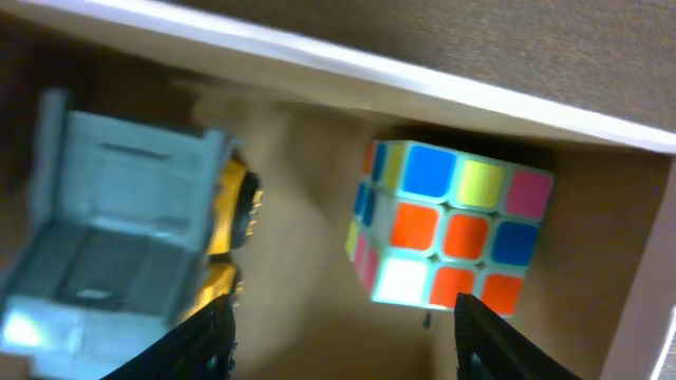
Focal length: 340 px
Input: So is the colour cube left of the fingers, or right of them? Tell me briefly.
Output: Looks like right.
Input: How far past the fingertips, in the pointing direction, is the colour cube? Roughly is fine. Tell me briefly.
Output: 31 millimetres or so.
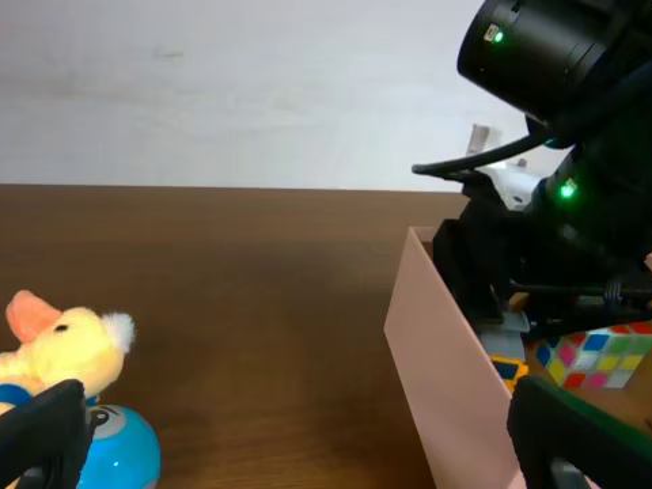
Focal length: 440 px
Input: So is the yellow plush duck left of the fingers, or right of them? Tell me briefly.
Output: Looks like left.
Input: How far past the fingertips, in the pointing direction, is the blue ball? Roughly is fine. Tell me briefly.
Output: 71 millimetres or so.
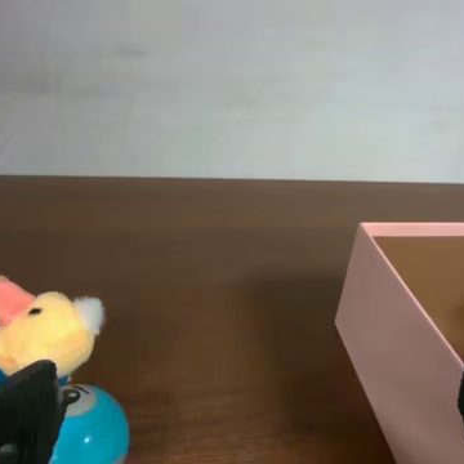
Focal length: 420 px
Input: So is the yellow toy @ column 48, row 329 left of the fingers, or right of them? Tell me briefly.
Output: Looks like left.
Input: How far past the fingertips, in the pointing direction, is the blue ball? Roughly is fine. Tell me briefly.
Output: 71 millimetres or so.
